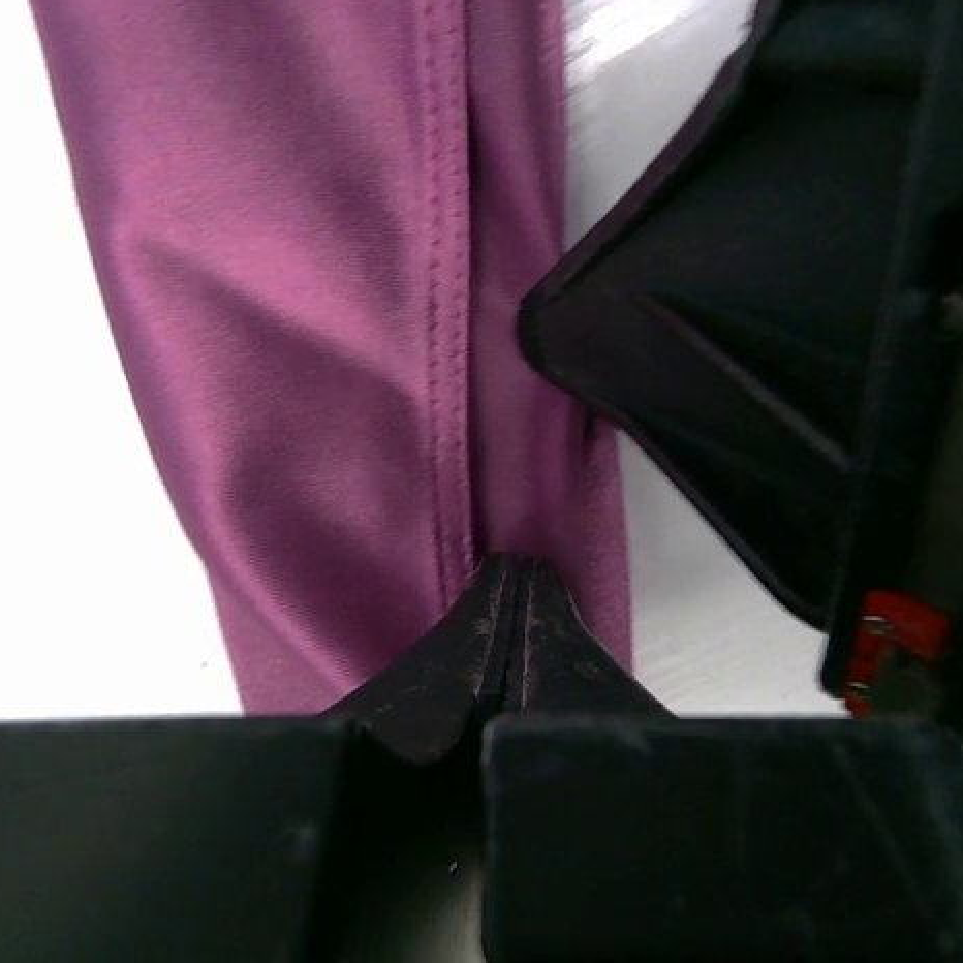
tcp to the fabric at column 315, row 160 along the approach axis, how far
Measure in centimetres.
4.4 centimetres or so.
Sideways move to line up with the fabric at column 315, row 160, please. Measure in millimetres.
34 millimetres to the left, approximately.
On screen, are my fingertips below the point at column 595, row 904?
No.
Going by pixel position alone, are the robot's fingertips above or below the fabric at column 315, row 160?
The robot's fingertips appear below the fabric at column 315, row 160 in the picture.
